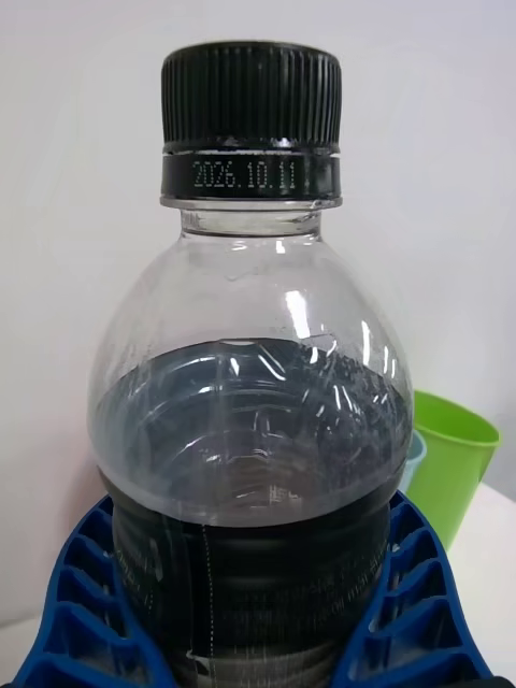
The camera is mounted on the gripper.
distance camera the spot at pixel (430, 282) 56.6 centimeters
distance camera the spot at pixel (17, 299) 29.0 centimeters
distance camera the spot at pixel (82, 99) 27.1 centimeters
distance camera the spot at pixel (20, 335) 29.9 centimeters
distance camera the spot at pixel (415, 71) 42.1 centimeters
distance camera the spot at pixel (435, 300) 58.9 centimeters
